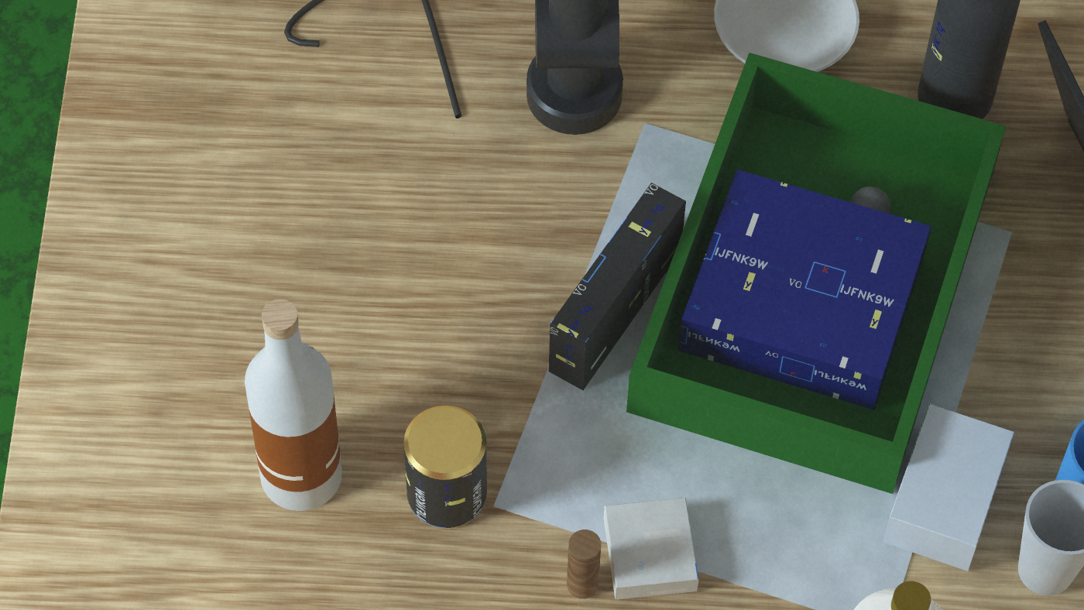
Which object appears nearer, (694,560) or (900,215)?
(694,560)

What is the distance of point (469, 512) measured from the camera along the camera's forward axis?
2.627 meters

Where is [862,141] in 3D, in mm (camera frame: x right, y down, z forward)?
(319, -163, 2854)

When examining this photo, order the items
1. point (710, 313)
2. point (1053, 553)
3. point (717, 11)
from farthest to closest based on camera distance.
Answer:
point (717, 11) → point (710, 313) → point (1053, 553)

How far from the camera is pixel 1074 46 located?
9.581ft

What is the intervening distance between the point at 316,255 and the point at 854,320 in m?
0.525

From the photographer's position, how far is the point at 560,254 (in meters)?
2.791

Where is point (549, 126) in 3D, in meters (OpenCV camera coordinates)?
(0.007, -0.177, 2.855)

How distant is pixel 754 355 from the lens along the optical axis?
2.691 meters

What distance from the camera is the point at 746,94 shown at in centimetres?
279.3

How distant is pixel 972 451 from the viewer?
103.41 inches

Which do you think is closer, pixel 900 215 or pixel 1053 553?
pixel 1053 553

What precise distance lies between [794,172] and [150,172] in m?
0.635

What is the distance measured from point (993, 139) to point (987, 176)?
0.043 m

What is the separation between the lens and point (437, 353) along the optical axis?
2.735 metres

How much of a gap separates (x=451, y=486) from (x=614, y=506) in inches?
6.32

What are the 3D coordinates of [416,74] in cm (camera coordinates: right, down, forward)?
(-12.6, -23.2, 289.3)

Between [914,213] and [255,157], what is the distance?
650 millimetres

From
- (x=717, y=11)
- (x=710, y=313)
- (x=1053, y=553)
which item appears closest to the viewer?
(x=1053, y=553)

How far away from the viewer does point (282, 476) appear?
2.592 m

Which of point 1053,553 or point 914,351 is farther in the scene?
point 914,351

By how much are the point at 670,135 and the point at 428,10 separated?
0.930ft

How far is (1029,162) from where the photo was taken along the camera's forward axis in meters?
2.850
